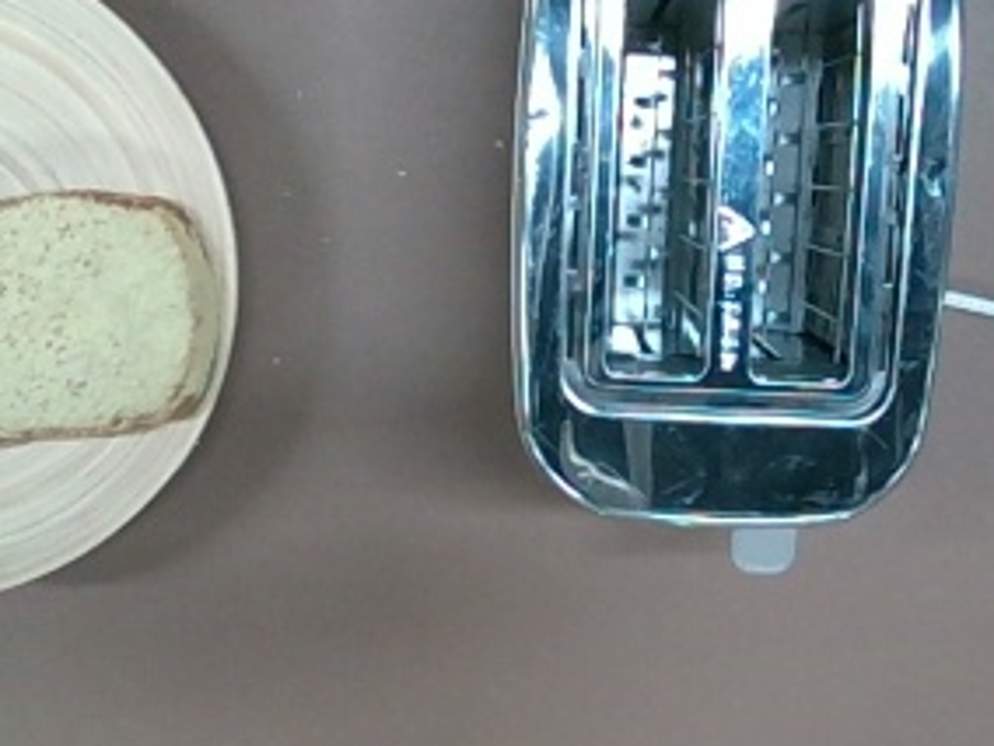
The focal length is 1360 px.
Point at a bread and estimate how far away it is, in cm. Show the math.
Pixel: (64, 313)
Endpoints: (52, 192), (72, 437)
Apparent size = sqrt((72 - 52)^2 + (437 - 192)^2) = 246 px
Physical size ≈ 11.2 cm
Distance = focal length * physical size / apparent size = 1360 * 11.2 / 246 = 61.9 cm
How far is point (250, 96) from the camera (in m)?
0.64
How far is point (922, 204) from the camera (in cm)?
47.9
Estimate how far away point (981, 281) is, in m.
0.67
